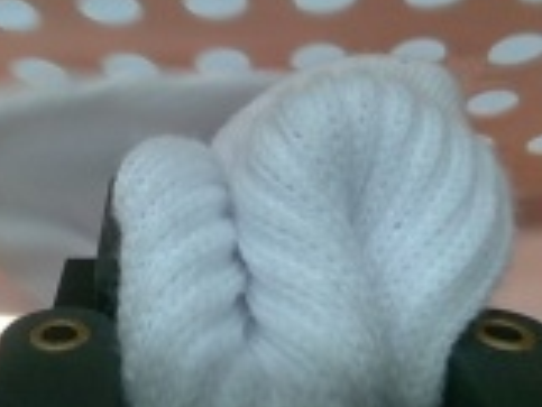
The spot at pixel (x=358, y=284) from the white sock at (x=311, y=267), distance? Answer in cm. -> Around 0.5 centimetres
The spot at pixel (x=328, y=65) vs the white sock at (x=311, y=267): is the first one farther from the camera? -> Yes
I'd like the distance from the camera to the spot at pixel (x=223, y=193). Answer in cm. -> Around 8.3 centimetres
Depth to the spot at pixel (x=506, y=240), please. Answer in cm. -> Around 8.7 centimetres
Estimate the camera's range to the spot at pixel (x=355, y=11). Answer in cm. -> Around 10.4 centimetres
What's farther from the viewpoint: the spot at pixel (x=109, y=122) or the spot at pixel (x=358, y=284)? -> The spot at pixel (x=109, y=122)
Depth reading at the spot at pixel (x=287, y=163)? Answer in cm. -> Around 8.2 centimetres
